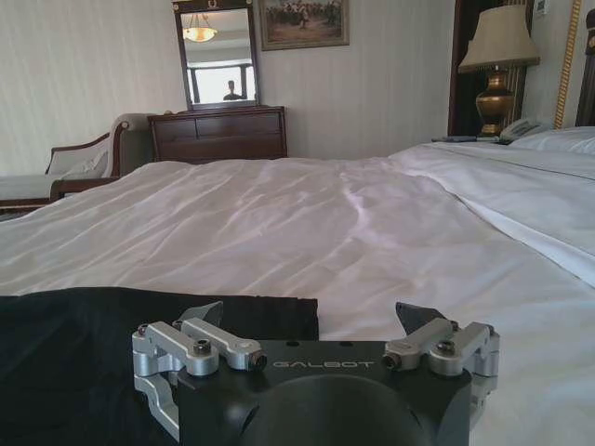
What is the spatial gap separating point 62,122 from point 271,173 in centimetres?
319.0

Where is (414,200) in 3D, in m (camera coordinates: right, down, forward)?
(0.270, -0.058, 0.815)

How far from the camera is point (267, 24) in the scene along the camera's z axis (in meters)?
3.27

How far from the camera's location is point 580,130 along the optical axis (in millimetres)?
1506

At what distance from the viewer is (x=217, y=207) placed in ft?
2.88

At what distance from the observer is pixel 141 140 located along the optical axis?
3196 mm

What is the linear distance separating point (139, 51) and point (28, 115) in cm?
128.3

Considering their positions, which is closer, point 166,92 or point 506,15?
point 506,15

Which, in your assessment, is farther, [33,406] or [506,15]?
[506,15]

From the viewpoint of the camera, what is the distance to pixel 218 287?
1.607ft

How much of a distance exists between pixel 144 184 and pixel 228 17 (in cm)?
260.8

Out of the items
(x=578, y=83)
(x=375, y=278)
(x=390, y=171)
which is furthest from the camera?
(x=578, y=83)

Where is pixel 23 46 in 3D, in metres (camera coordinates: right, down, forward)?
(-2.477, -1.650, 3.337)

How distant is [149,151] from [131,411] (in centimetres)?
343.0

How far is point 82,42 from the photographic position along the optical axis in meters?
3.33

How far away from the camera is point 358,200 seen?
878mm

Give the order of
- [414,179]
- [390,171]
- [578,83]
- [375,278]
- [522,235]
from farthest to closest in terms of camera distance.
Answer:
[578,83]
[390,171]
[414,179]
[522,235]
[375,278]

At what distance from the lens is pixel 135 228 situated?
773 millimetres

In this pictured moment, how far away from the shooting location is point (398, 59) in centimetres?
335.1

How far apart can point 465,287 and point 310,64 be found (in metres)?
3.33

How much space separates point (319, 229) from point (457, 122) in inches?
126.22

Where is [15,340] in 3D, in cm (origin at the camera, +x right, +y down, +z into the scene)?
(-28.8, 11.9, 37.6)

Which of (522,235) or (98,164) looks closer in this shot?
(522,235)
